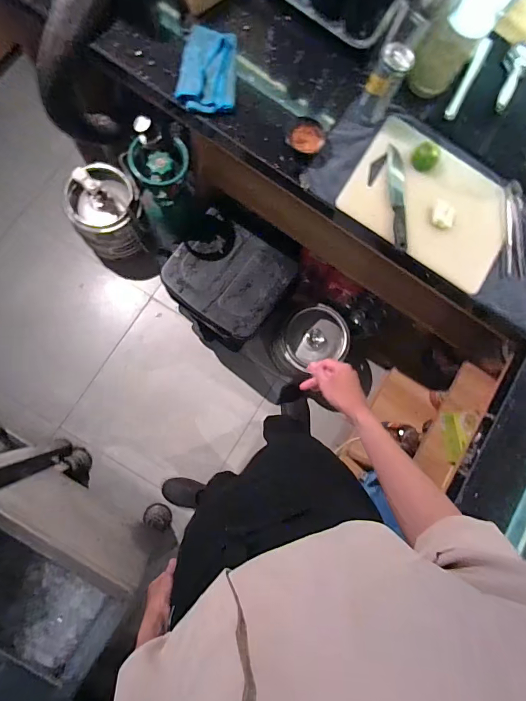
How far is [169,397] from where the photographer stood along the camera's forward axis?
1424 mm

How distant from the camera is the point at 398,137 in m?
0.771

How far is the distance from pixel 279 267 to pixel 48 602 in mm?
1007

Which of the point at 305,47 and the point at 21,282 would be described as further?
the point at 21,282

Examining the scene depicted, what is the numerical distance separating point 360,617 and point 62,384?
5.022ft

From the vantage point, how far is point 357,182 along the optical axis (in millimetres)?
760

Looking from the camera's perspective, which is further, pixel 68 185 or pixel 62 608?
pixel 68 185

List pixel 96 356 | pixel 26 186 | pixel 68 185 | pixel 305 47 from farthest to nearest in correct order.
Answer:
pixel 96 356
pixel 26 186
pixel 68 185
pixel 305 47

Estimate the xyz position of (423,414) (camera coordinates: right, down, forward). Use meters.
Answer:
(0.604, 0.240, 1.422)

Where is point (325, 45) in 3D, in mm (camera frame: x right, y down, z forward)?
(138, -679, 842)

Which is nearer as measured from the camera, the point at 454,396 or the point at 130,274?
the point at 454,396

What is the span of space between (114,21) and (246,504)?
1.279m

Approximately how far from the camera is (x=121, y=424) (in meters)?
1.382

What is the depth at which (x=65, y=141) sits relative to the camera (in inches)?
49.51

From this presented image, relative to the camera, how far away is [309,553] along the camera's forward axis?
0.358m

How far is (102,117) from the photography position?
0.913m

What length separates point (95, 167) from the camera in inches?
44.97

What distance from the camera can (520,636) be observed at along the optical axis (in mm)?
192

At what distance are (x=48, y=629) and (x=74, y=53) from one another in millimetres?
1227

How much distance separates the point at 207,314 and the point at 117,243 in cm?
43.3

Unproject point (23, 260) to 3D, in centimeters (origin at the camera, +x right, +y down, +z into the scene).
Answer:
(-89.1, -33.6, 141.0)

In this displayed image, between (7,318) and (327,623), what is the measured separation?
156.0 cm

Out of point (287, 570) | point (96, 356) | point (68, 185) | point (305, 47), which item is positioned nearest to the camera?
point (287, 570)
